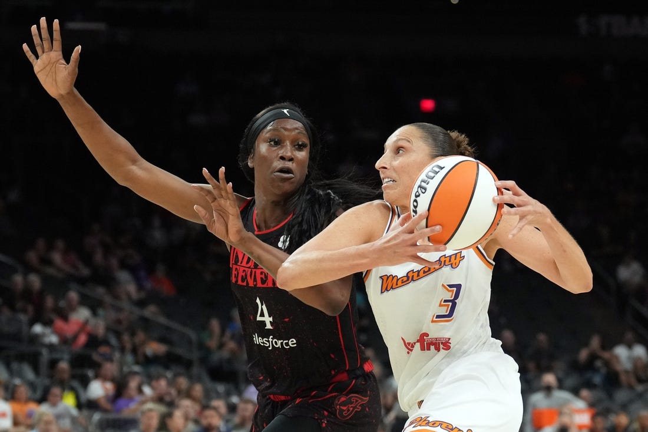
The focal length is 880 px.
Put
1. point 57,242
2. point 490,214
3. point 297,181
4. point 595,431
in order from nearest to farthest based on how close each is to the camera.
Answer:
point 490,214 < point 297,181 < point 595,431 < point 57,242

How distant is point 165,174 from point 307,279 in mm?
1489

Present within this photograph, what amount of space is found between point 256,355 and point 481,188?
166 centimetres

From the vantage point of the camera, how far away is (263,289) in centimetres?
442

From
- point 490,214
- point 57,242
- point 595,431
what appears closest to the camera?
point 490,214

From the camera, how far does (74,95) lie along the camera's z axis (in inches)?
184

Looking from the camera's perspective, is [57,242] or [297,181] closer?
[297,181]

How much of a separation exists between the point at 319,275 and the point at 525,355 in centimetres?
1203

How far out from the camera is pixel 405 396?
4.02 metres

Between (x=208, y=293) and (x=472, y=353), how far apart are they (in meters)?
13.0

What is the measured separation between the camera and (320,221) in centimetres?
447

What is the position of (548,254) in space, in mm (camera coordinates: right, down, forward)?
(973, 169, 3807)

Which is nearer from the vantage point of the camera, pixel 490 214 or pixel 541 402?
pixel 490 214

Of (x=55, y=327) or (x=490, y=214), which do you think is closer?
(x=490, y=214)

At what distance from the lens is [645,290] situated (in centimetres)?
1764

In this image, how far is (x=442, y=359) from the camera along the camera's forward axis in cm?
391

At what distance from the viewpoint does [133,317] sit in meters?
14.1

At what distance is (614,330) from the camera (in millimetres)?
17641

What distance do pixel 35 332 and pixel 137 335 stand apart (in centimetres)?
142

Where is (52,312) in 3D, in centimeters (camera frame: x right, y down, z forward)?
(-398, 141, 1288)

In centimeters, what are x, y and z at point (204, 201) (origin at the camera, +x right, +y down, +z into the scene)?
(-65, -8, 477)

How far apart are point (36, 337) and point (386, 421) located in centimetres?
512

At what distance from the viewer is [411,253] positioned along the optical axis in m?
3.42
